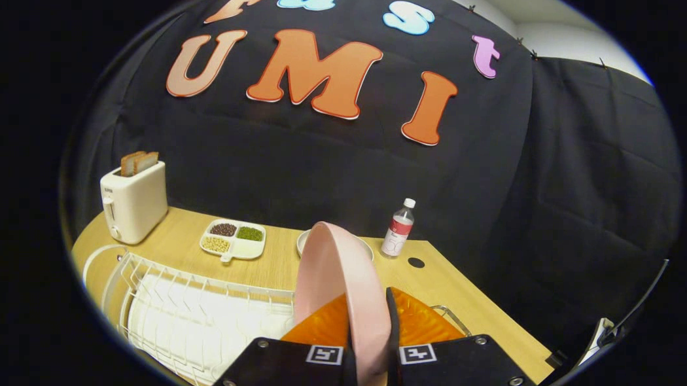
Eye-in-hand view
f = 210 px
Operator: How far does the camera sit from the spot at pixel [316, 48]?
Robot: The camera is 488 mm from the spot at pixel [316, 48].
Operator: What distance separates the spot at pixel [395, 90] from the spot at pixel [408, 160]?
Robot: Close to 266 mm.
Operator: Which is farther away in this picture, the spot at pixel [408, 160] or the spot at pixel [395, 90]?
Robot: The spot at pixel [408, 160] is deeper.
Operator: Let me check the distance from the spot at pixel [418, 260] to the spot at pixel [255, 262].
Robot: Roughly 443 mm in a straight line.
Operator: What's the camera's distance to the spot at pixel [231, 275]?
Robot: Its depth is about 351 mm.
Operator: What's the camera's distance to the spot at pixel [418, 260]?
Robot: About 570 mm from the camera.
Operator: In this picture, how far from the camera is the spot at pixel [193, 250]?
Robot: Looks like 378 mm.
